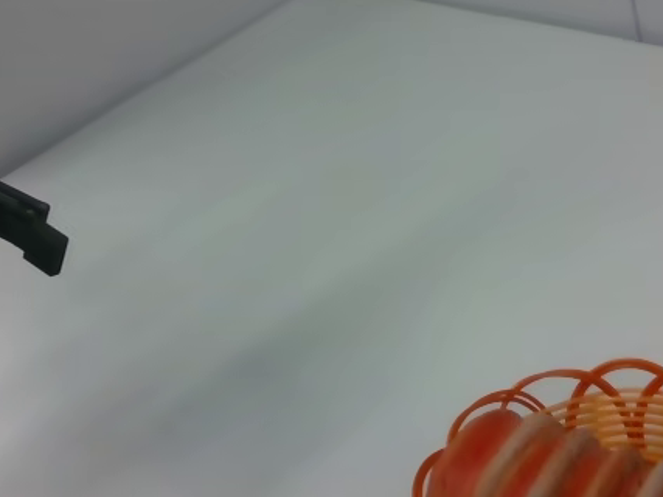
**How far into the scene is point 100,98, counting from the camera? A rough figure will do. Write numbers in words.**
Nine hundred nine millimetres

**Tell me the distance from the camera to point 370,45. A rough figure will do. Write numbers in words.**
Seven hundred ninety-two millimetres

**How far from the camera would you say point 364,392 is? A rough figure will do. Write numbers in words.**
Four hundred sixty-two millimetres

**is the camera less than 2000 millimetres away from point 281,152**
Yes

**How far is point 524,371 from where the picture was taken? A rough figure will do. Write numbers in words.**
Four hundred thirty-two millimetres

**Point 433,55 to point 100,98, how far? A rough figure will do. Write numbers in words.**
Three hundred fifty-two millimetres

**Can you tell how far point 660,128 is from the camera? A rough figure will do. Write numbers in words.**
Five hundred forty-one millimetres

